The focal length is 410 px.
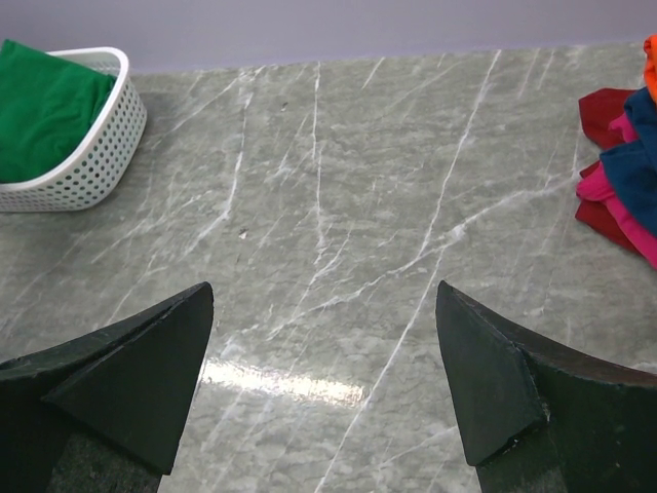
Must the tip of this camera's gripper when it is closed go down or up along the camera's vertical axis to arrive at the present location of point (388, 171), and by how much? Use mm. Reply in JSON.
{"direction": "up", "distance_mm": 101}

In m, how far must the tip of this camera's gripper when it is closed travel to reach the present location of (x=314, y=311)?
0.250

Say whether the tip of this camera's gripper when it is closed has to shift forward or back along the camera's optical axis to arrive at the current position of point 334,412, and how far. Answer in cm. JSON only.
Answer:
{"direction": "forward", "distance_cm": 19.7}

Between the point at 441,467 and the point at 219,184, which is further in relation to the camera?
the point at 219,184

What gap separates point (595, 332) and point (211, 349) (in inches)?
13.65

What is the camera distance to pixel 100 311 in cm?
44.9

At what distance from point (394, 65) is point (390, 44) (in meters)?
0.030

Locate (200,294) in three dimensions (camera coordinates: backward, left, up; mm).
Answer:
(-138, 46, -17)

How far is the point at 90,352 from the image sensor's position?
8.2cm

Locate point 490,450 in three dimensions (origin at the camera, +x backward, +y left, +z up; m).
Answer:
(-0.096, -0.037, -0.049)

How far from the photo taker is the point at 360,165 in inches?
18.43

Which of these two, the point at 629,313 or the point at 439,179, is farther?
the point at 439,179

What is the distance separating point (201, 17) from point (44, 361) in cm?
59.7

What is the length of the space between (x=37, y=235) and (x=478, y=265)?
55.1cm

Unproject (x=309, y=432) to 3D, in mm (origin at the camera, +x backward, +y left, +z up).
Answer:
(-342, 23, -161)

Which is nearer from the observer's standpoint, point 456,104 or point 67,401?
point 67,401

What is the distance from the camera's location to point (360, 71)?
54.5cm

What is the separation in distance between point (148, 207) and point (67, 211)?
0.127 m

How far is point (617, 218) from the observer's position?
339 millimetres

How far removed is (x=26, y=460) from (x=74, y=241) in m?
0.528

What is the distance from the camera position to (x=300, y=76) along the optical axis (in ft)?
1.861

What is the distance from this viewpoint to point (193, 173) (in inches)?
20.49

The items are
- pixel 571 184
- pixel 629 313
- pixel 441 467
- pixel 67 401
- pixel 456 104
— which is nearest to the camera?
pixel 67 401

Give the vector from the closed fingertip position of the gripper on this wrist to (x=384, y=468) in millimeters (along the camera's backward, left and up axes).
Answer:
(-168, -43, -160)

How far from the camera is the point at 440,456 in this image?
31.4cm

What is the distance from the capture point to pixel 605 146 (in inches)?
15.71

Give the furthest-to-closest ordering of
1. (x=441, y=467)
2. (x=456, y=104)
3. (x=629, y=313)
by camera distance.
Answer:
1. (x=456, y=104)
2. (x=629, y=313)
3. (x=441, y=467)
